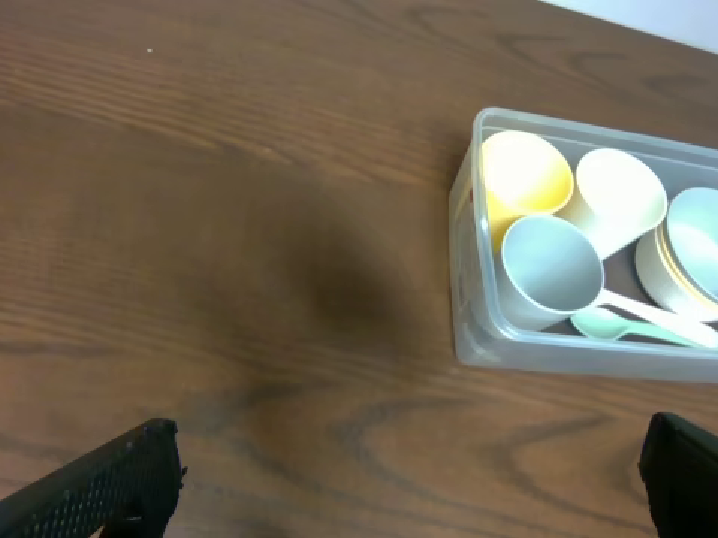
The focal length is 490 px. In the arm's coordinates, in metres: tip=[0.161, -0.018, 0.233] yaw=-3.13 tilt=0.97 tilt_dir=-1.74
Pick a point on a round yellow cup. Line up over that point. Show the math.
Round yellow cup: at (525, 169)
Spot straight below the gripper: (300, 500)
Error right in the image ≈ 0.150 m
Error up in the image ≈ 0.242 m
Image right, in the arm's axes = (cos(yaw), sin(yaw)) = (cos(-3.13), sin(-3.13)) = (-1.000, -0.012)
Image up, in the arm's axes = (-sin(yaw), cos(yaw)) = (0.012, -1.000)
Move = error right * image right + error up * image up = 0.150 * (-1.000, -0.012) + 0.242 * (0.012, -1.000) = (-0.147, -0.244) m
New position = tip + move = (0.161, -0.018) + (-0.147, -0.244) = (0.014, -0.262) m
Distance to move = sqrt((-0.147)^2 + (-0.244)^2) = 0.285 m
Already lined up (within 0.02 m)? 0.285 >= 0.02, so no
